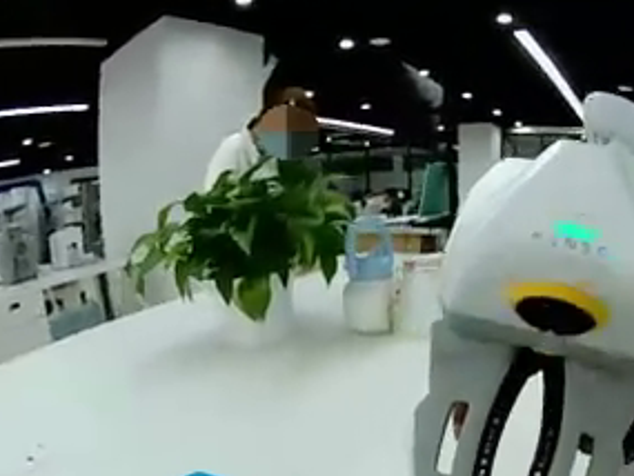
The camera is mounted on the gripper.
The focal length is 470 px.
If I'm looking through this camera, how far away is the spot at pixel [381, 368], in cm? 64.6 cm
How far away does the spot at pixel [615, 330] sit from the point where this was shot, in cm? 10.6 cm
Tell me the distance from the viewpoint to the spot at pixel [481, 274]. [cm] 11.3 cm
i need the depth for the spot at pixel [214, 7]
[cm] 306.1 cm
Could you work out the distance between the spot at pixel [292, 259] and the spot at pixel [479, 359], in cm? 61.7 cm
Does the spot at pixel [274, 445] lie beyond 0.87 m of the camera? no
